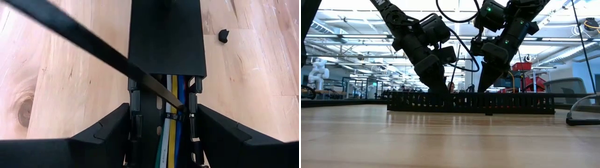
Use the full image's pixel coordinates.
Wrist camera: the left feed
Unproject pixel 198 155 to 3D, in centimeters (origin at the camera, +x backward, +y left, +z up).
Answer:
(-9.1, -2.9, -4.2)

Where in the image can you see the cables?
(175, 84)

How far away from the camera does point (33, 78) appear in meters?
0.134

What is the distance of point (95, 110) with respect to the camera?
13.1 cm

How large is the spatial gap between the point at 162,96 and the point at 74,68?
100 millimetres

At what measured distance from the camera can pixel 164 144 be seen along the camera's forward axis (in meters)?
0.099

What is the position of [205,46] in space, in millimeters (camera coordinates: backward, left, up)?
(-156, -57, 41)

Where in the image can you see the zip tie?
(174,115)

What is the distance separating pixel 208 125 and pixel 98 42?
7.3 centimetres

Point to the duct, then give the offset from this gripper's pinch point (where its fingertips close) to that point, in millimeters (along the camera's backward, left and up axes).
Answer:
(165, 32), offset (12, 0, 53)

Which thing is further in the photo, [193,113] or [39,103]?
[39,103]

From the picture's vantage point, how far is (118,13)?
0.522 ft

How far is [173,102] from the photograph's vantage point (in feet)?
0.291

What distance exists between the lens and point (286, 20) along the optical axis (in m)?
0.174

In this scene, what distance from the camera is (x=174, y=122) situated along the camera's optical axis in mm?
102

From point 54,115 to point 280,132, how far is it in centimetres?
20.2

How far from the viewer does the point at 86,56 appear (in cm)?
14.3

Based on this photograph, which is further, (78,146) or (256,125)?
(256,125)

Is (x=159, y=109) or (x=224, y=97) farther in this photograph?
(x=224, y=97)
